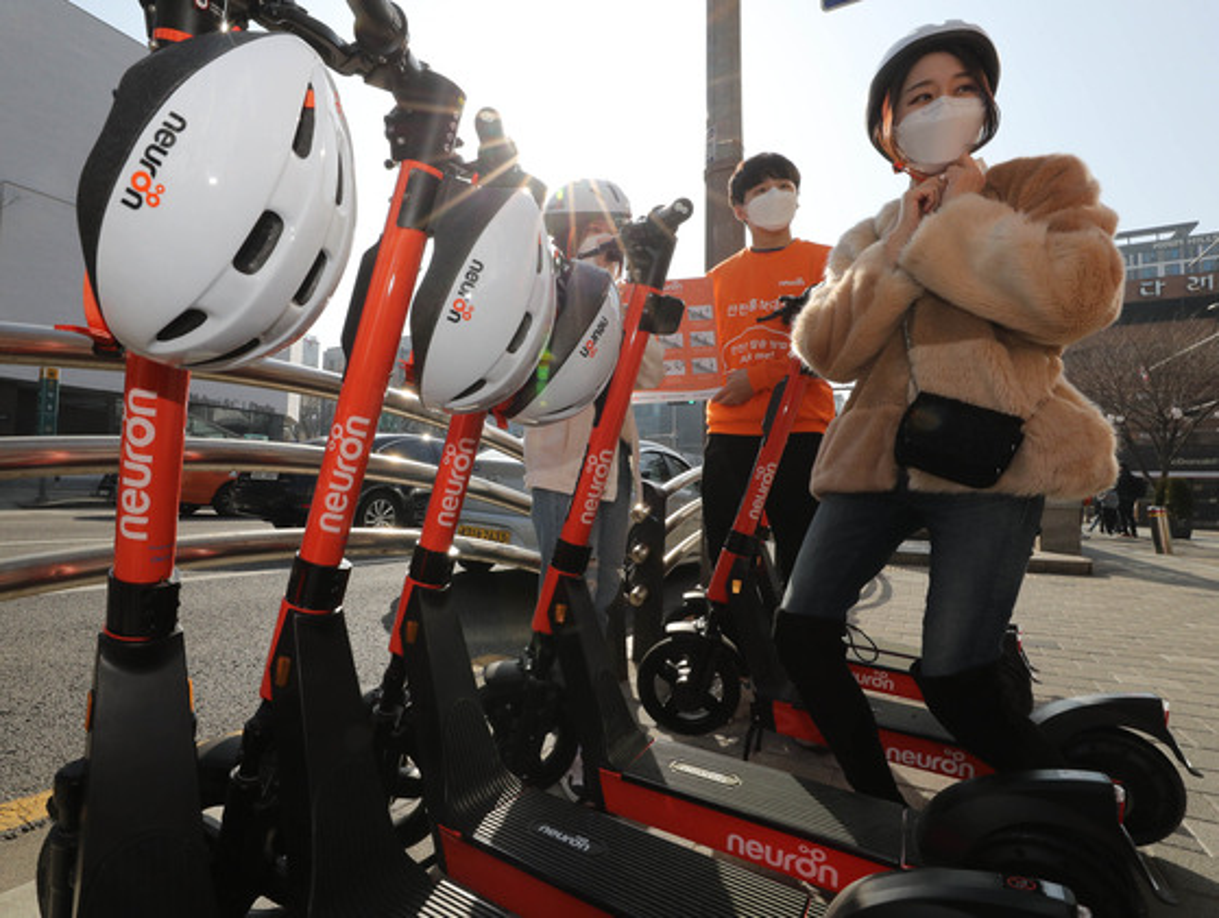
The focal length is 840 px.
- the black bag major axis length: 0.2 m
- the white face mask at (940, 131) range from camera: 1.4 m
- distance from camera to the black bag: 1.2 m
